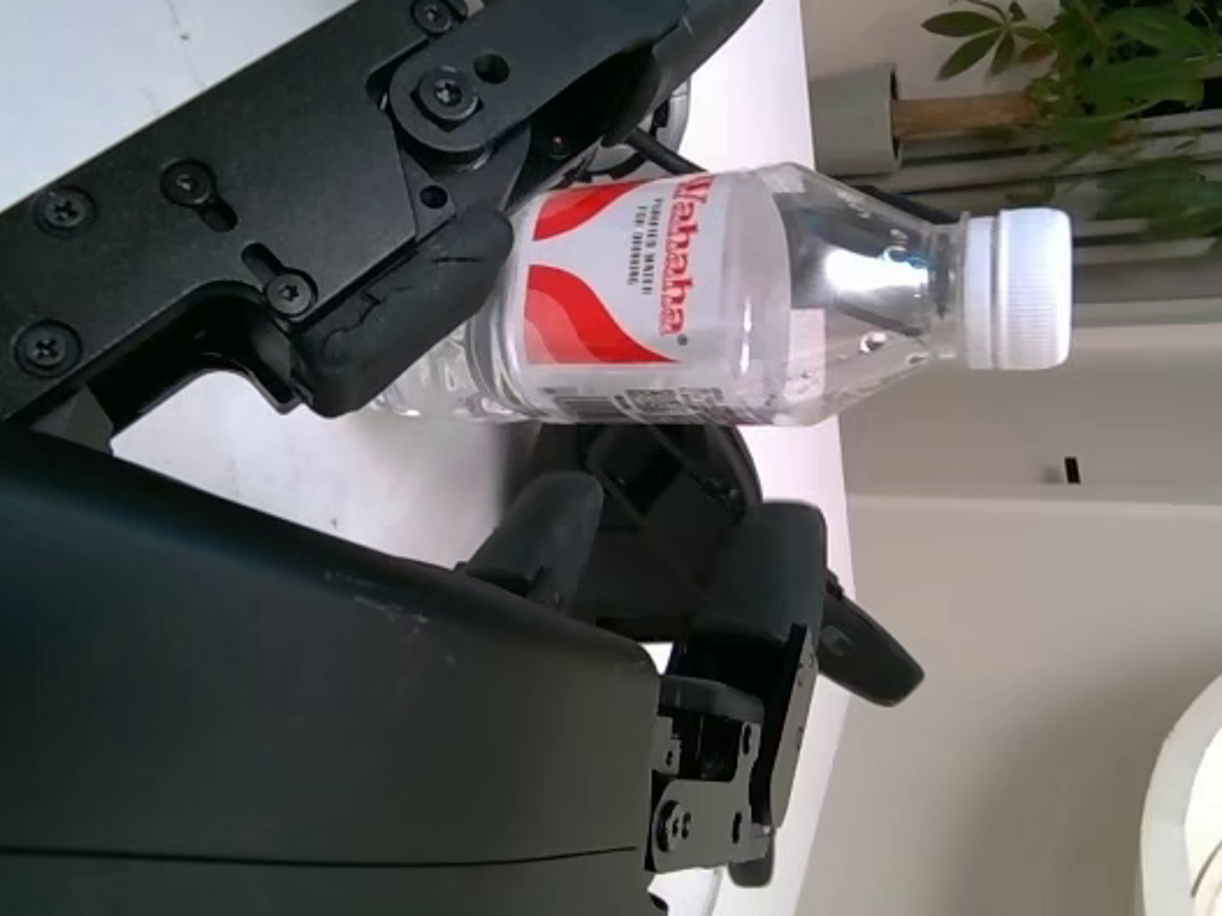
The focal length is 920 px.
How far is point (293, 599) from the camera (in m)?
0.06
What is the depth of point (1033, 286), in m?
0.17
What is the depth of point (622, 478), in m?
0.26
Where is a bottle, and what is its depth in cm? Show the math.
Location: (715, 314)
Endpoints: (721, 172), (721, 423)
Span in pixels = 423 - 172 = 251 px
True span ≈ 5.3 cm
Depth = focal length * true span / span in pixels = 920 * 5.3 / 251 = 19.4 cm
